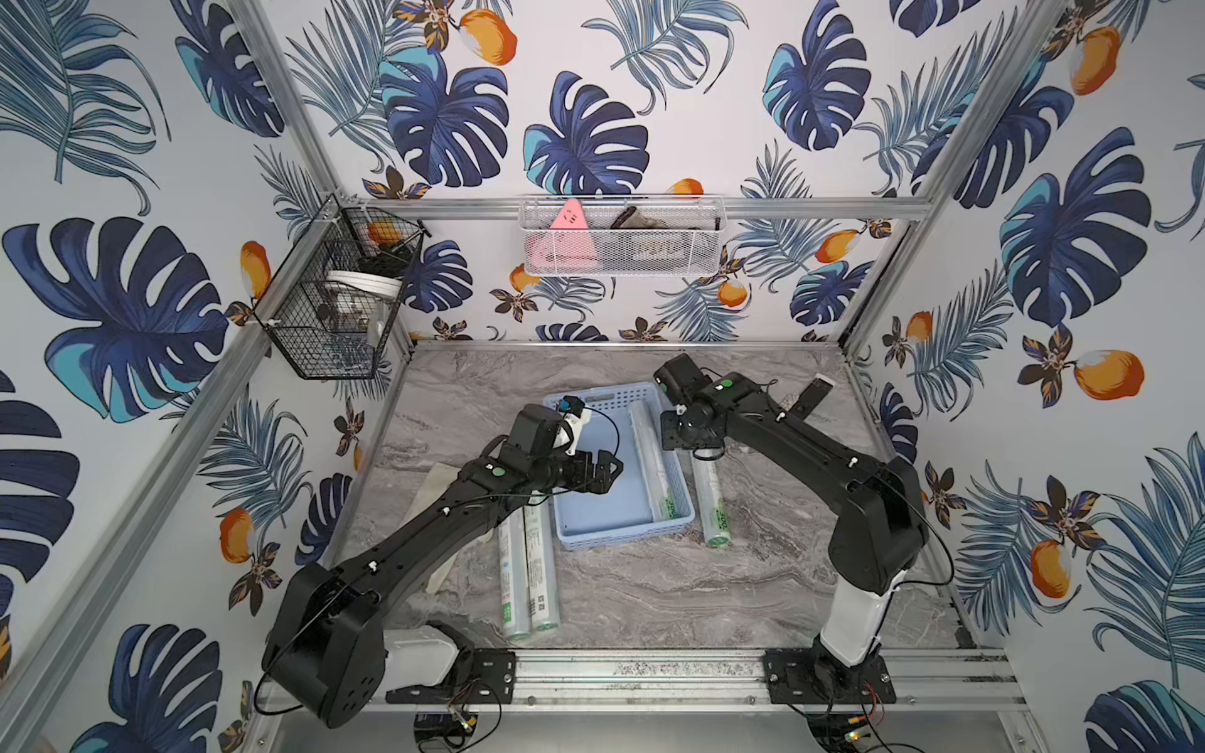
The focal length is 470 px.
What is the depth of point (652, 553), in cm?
89.5
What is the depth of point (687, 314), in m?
1.221
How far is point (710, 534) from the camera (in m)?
0.880
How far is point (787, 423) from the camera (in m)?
0.573
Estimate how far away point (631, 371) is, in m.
1.190
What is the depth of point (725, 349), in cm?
125.7
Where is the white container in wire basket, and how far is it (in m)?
(373, 304), 0.818 m
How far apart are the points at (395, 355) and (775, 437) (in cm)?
103.2
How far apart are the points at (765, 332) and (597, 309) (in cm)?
46.3
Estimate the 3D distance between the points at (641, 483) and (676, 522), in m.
0.120
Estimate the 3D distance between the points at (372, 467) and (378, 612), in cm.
68.7
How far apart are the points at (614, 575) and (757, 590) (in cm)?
26.2
